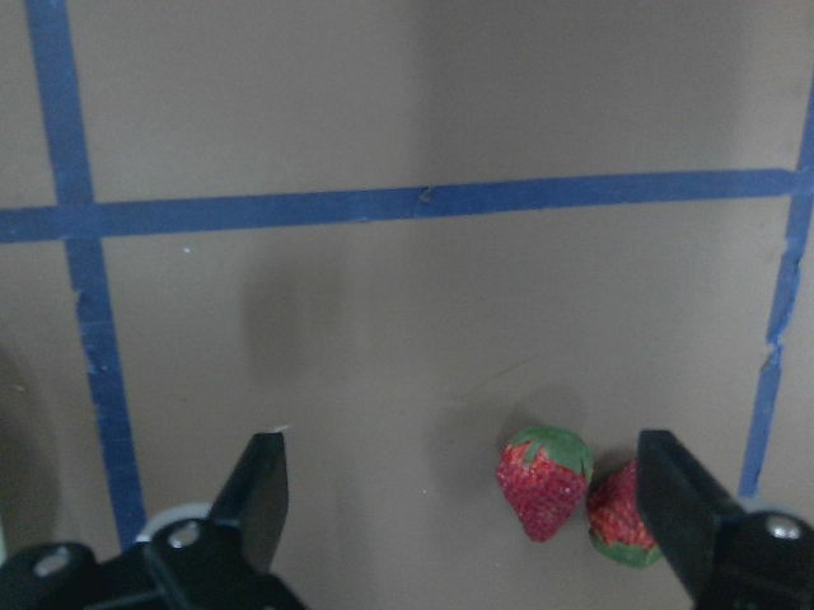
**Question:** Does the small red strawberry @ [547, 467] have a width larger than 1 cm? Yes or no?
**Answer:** yes

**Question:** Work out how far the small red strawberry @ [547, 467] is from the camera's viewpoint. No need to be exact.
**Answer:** The depth is 20 cm.

